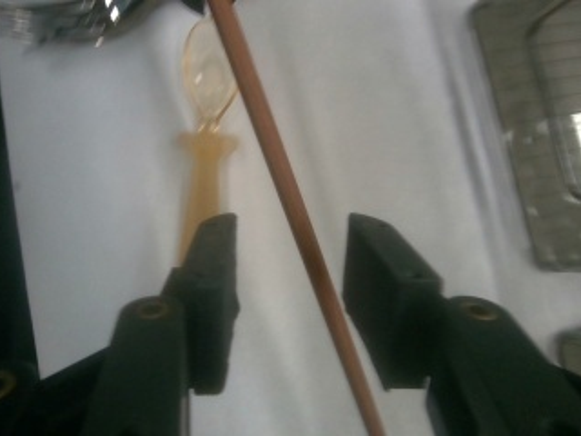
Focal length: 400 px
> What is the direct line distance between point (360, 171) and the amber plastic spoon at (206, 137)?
Around 7.7 centimetres.
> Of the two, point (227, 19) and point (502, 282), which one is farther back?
Point (502, 282).
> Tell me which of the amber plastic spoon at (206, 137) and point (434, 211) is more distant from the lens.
Point (434, 211).
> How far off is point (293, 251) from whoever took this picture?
Around 18.7 centimetres.
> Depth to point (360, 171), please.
Around 20.0 centimetres.
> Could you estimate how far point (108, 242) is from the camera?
Around 16.7 centimetres.
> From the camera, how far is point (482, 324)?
Around 6.7 centimetres.
